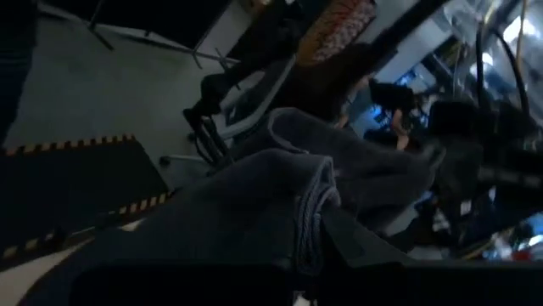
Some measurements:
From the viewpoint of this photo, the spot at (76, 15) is 85 inches away.
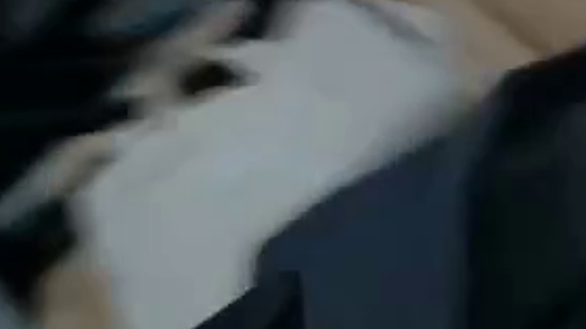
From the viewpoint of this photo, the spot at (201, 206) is 20 inches away.
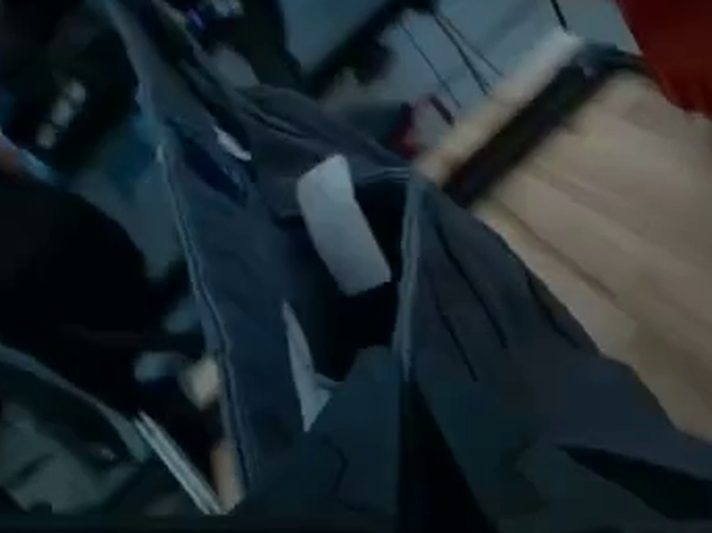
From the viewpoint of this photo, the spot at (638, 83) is 32 inches away.
